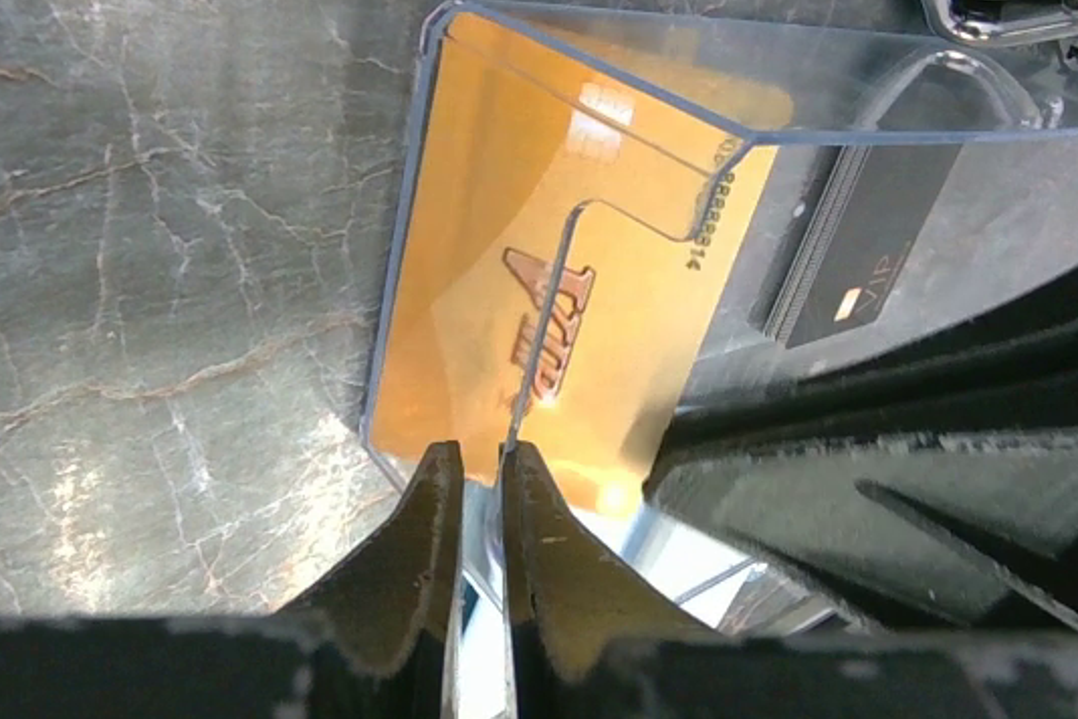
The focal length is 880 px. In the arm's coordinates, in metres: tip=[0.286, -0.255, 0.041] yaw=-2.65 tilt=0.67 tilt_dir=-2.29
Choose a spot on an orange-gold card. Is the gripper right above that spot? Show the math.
Orange-gold card: at (550, 140)
Where the gripper would land: (386, 369)
Gap right in the picture ≈ 0.023 m
Gap up in the picture ≈ 0.048 m
Picture right, in the arm's axes = (cos(yaw), sin(yaw)) = (cos(-2.65), sin(-2.65)) = (-0.882, -0.472)
Picture up, in the arm's axes = (-sin(yaw), cos(yaw)) = (0.472, -0.882)
Move = gap right * picture right + gap up * picture up = 0.023 * (-0.882, -0.472) + 0.048 * (0.472, -0.882) = (0.002, -0.053) m
Goal = tip + move = (0.286, -0.255) + (0.002, -0.053) = (0.288, -0.308) m
Distance to move = sqrt(0.002^2 + (-0.053)^2) = 0.053 m
Lined up (within 0.02 m)? 0.053 >= 0.02, so no
